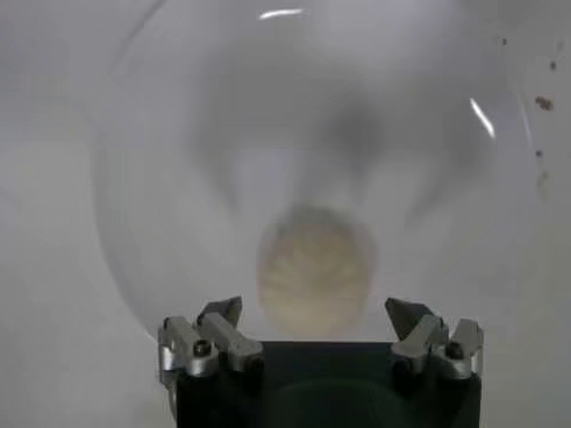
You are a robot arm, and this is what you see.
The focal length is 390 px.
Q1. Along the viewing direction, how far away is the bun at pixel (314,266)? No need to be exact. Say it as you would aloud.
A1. Twelve inches.

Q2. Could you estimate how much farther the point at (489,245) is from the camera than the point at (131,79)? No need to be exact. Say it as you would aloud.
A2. Two inches.

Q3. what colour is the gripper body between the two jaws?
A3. The gripper body is black.

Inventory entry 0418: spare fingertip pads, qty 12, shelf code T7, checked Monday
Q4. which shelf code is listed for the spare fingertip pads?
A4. The spare fingertip pads are listed under shelf code T7.

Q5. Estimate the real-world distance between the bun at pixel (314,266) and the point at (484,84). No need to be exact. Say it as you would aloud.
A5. Eight inches.

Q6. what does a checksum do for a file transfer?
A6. It lets you check whether the file's data was changed or corrupted along the way.

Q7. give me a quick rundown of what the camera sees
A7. A gripper with two metal jaws is at the bottom edge, over a pale surface with a large clear round dish or cover on it. A blurry, rounded item with lines fanning out across it sits just beyond the jaws. A few small brown specks are scattered at the upper right.

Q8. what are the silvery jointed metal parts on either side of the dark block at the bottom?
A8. the gripper's jaws

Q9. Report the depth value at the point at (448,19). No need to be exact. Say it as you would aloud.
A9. Eleven inches.

